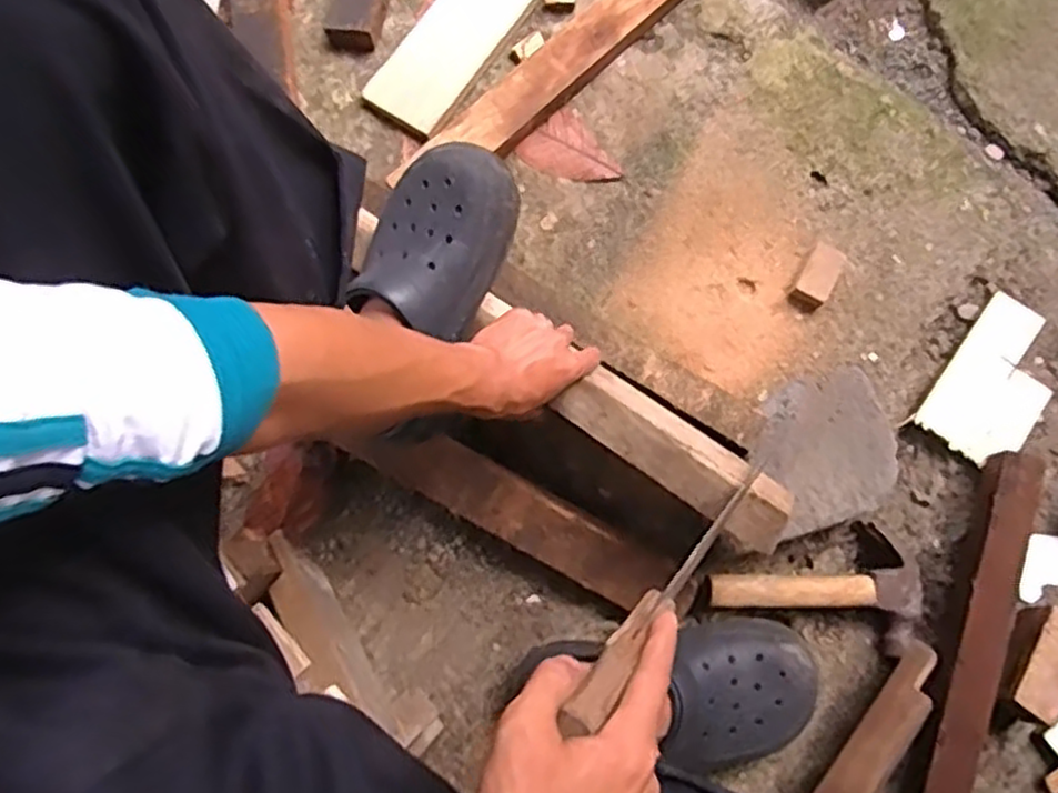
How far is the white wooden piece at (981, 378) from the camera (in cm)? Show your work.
Edges: (1043, 317), (953, 452)
Real size: about 17.1 cm
Size in the image = sqrt((1043 - 953)^2 + (452 - 317)^2) = 162 px
Focal length: about 790 px
Distance from the camera = focal length * real size / size in the image = 790 * 17.1 / 162 = 83.4 cm
